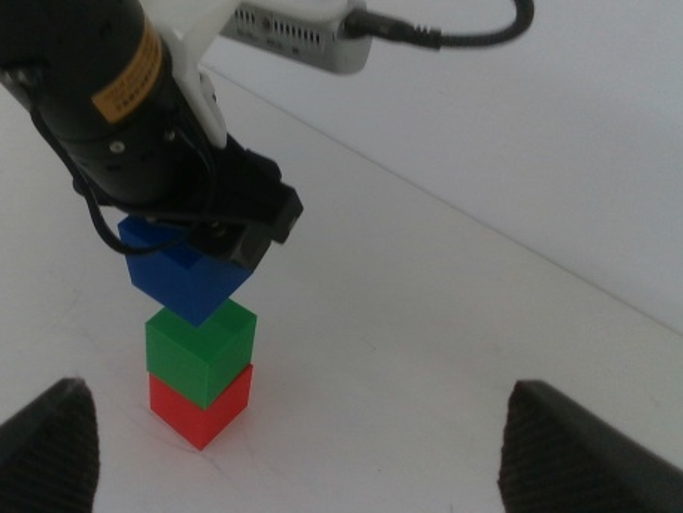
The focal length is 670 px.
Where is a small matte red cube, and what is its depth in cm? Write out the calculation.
Position in the image: (197, 424)
Endpoints: (158, 414), (247, 404)
Apparent size = sqrt((247 - 158)^2 + (414 - 404)^2) = 90 px
Real size: about 6.5 cm
Distance = focal length * real size / apparent size = 670 * 6.5 / 90 = 48.4 cm
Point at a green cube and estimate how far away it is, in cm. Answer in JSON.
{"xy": [197, 355], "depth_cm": 40.6}
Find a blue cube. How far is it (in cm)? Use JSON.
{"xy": [190, 281], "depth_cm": 34.5}
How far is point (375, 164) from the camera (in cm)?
73.8
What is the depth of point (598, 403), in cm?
54.6
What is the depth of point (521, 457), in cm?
11.1
